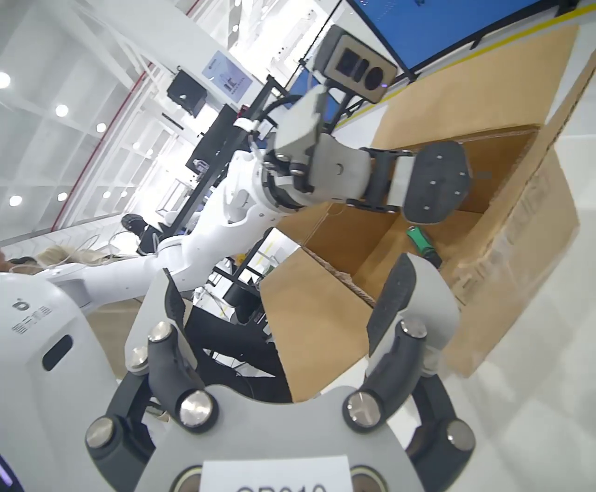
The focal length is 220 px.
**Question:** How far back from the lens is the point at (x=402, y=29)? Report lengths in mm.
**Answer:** I'd say 2101 millimetres.

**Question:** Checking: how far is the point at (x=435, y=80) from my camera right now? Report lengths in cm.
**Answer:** It's 32.8 centimetres away.

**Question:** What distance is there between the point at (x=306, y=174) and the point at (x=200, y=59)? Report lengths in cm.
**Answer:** Approximately 399.2 centimetres.

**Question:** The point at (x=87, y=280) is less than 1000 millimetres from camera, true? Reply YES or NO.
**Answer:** YES.

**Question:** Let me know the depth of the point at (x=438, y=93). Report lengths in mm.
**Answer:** Maybe 313 millimetres.

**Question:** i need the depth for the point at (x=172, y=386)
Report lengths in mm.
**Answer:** Depth: 62 millimetres.

